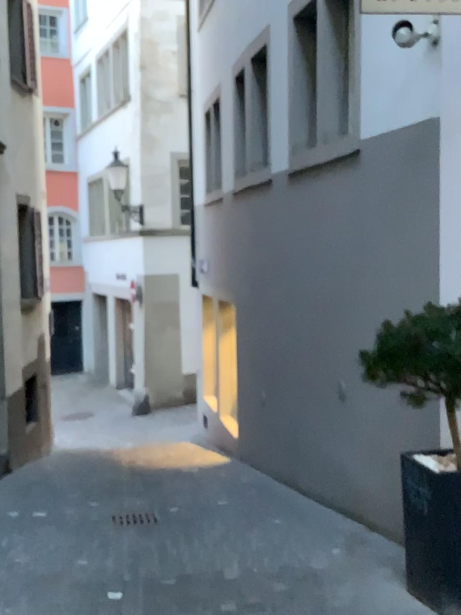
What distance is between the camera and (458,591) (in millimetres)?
4064

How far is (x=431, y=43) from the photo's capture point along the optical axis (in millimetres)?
4052

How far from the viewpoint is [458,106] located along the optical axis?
4.56 m

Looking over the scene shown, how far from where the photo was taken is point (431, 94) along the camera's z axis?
4.44 meters

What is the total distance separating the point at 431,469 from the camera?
427cm

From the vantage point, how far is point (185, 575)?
16.2 feet

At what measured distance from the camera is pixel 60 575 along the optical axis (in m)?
4.91
